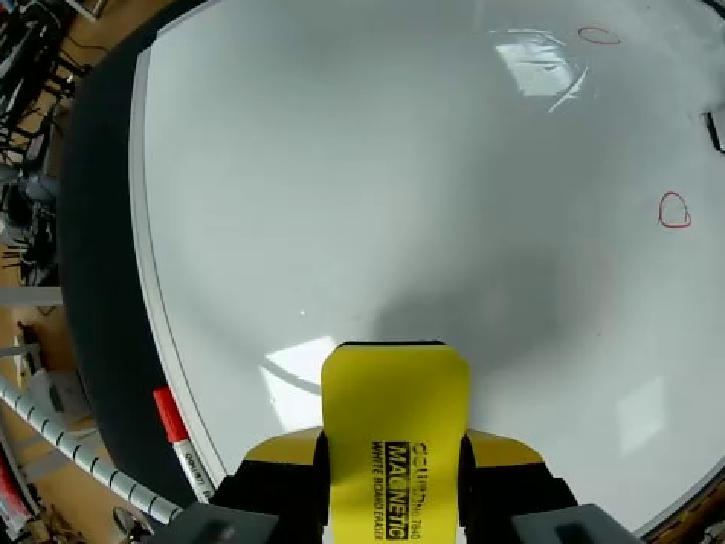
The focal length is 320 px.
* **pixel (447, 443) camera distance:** 0.09 m
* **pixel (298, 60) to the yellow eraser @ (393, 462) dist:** 0.23 m
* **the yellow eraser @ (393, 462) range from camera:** 0.09 m
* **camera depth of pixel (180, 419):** 0.17 m
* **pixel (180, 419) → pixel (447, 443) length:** 0.18 m
